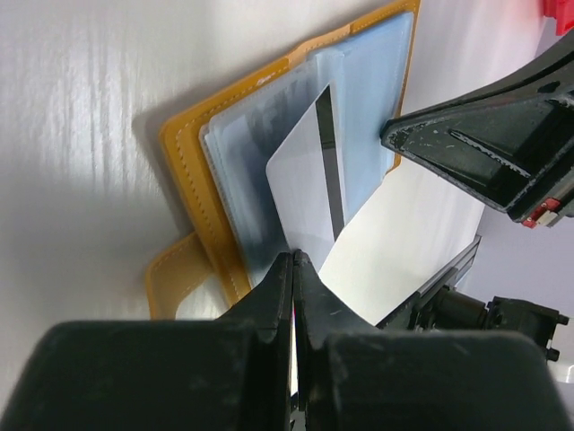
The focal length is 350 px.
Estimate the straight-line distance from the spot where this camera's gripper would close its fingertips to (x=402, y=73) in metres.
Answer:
0.124

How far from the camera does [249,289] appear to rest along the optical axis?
15.0 cm

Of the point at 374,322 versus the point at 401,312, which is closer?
the point at 374,322

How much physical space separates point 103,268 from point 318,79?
10.3 centimetres

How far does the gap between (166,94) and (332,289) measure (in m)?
0.168

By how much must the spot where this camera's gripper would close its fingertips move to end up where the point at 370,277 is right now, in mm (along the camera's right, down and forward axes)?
(63, 30, 136)

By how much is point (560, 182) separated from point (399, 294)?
22.7cm

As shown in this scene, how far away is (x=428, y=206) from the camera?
0.356 m

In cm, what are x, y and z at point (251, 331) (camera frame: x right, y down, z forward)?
(-0.4, 1.3, 3.8)

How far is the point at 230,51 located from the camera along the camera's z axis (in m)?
0.112

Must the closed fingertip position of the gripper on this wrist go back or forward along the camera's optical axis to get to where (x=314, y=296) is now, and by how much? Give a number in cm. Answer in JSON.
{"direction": "back", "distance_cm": 5.5}

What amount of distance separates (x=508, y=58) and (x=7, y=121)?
1.765ft

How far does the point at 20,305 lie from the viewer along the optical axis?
0.086 metres

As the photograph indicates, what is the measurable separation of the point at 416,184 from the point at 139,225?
0.254 meters

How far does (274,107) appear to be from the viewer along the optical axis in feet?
0.412

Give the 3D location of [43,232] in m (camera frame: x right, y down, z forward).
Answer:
(-0.061, 0.004, 0.085)

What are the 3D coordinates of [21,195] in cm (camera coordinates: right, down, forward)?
(-6.2, -0.5, 7.9)

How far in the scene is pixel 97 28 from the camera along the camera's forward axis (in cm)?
8.1

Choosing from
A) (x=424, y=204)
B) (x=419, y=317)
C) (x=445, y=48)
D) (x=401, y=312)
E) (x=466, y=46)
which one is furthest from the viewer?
(x=419, y=317)

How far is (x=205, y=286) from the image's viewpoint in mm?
136

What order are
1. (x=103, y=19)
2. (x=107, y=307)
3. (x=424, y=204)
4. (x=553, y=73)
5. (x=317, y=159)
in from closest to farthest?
(x=103, y=19)
(x=107, y=307)
(x=317, y=159)
(x=553, y=73)
(x=424, y=204)

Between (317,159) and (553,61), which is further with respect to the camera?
(553,61)

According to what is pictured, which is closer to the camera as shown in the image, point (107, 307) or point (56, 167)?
point (56, 167)

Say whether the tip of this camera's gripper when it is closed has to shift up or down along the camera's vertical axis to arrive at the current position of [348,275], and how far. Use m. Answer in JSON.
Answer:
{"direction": "down", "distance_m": 0.022}

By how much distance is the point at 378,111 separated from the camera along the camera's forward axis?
18.8 centimetres

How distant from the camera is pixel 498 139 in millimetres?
188

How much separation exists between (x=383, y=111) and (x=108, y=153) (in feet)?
0.484
